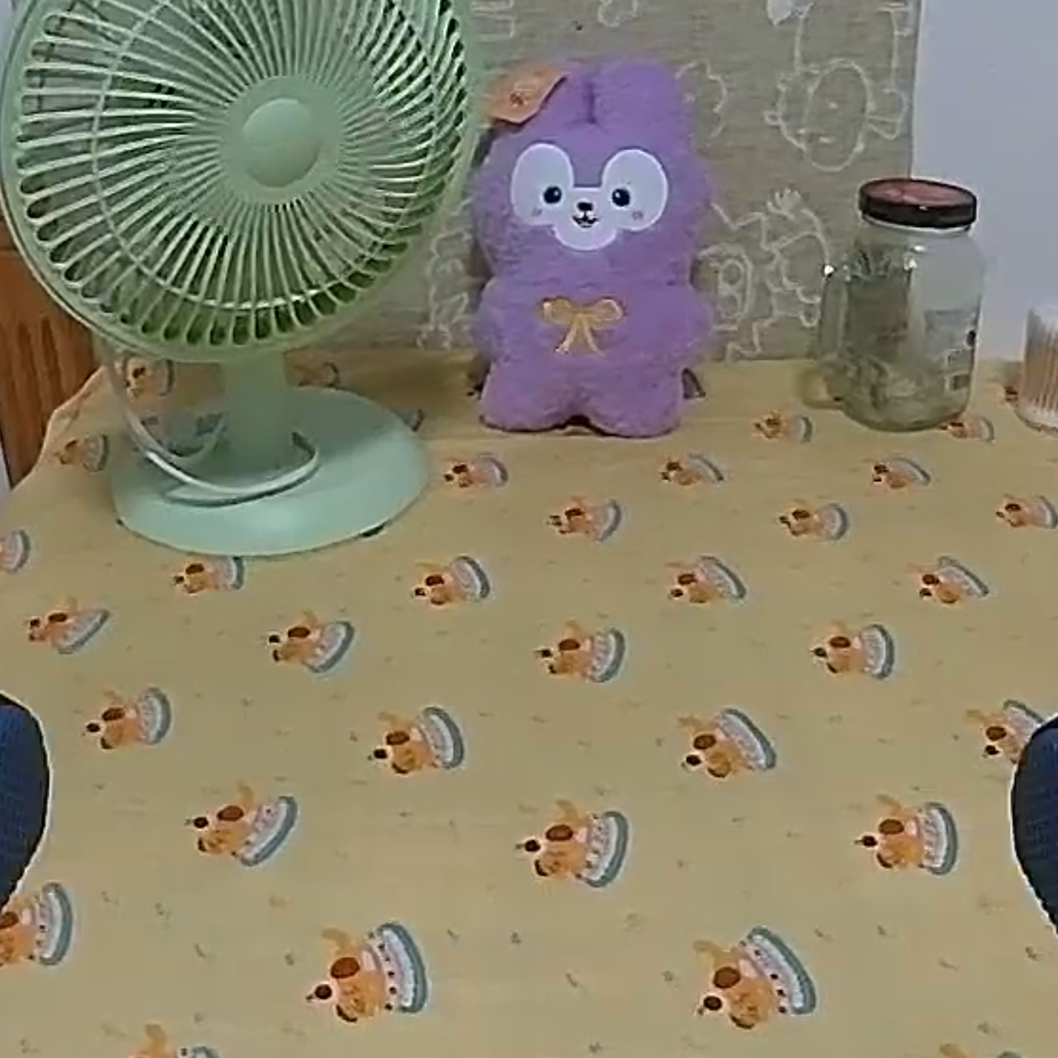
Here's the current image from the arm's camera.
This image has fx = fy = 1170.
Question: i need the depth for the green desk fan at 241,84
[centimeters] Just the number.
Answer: 44.1

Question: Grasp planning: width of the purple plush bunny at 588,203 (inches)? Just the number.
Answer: 4.8

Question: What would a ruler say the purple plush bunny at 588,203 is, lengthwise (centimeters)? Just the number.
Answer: 21.5

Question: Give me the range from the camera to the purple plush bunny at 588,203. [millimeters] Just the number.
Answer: 659

